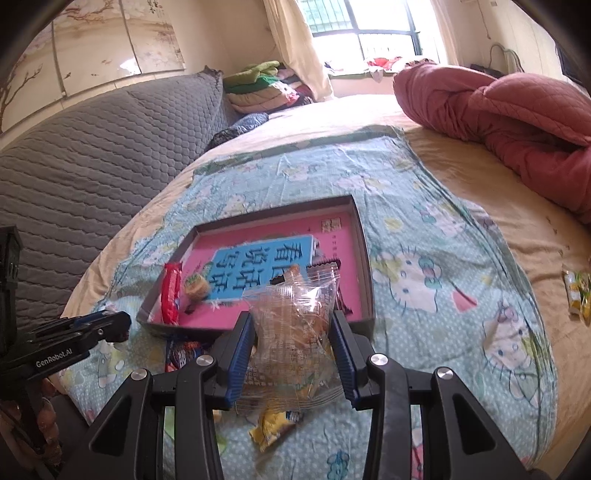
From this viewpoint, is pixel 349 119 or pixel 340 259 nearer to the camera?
pixel 340 259

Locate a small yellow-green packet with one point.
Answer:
(576, 292)

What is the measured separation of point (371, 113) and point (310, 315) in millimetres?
1069

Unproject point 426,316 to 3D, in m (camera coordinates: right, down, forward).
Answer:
(0.134, 0.058, 0.194)

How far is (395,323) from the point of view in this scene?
20.0 centimetres

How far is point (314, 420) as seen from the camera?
154mm

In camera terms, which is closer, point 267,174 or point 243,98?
point 267,174

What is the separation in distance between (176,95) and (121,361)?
54.32 inches

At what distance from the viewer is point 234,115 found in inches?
60.57

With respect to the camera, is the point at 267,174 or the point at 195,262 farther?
the point at 267,174

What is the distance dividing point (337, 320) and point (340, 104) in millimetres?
1502

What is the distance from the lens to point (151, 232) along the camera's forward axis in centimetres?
52.8

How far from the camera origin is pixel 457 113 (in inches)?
17.30

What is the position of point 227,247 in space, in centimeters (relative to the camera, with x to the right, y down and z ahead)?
(-11.1, -1.9, 37.4)

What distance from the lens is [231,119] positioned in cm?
148.4

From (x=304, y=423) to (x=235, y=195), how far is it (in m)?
0.502

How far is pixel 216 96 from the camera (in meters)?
1.261

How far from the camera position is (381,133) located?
1.947ft
